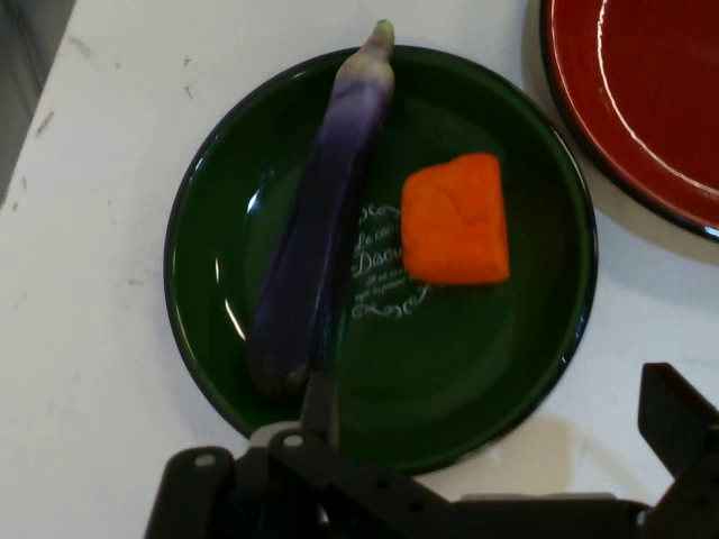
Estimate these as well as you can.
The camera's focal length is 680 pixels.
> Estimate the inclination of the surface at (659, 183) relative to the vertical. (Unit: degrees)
44°.
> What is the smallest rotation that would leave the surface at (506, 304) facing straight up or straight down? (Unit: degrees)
5°.
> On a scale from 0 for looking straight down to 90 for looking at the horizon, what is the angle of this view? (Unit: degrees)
15°.
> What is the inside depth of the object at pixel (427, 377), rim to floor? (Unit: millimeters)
31 millimetres.
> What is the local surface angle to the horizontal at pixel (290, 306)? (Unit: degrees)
2°.
